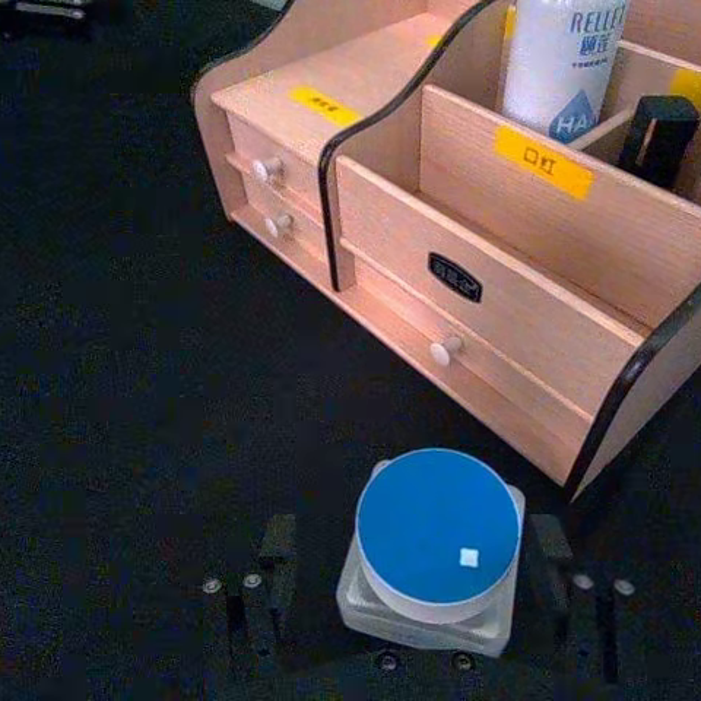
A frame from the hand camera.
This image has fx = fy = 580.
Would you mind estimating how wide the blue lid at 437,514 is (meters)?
About 0.049 m across.
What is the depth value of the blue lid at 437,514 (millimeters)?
Roughly 178 mm.
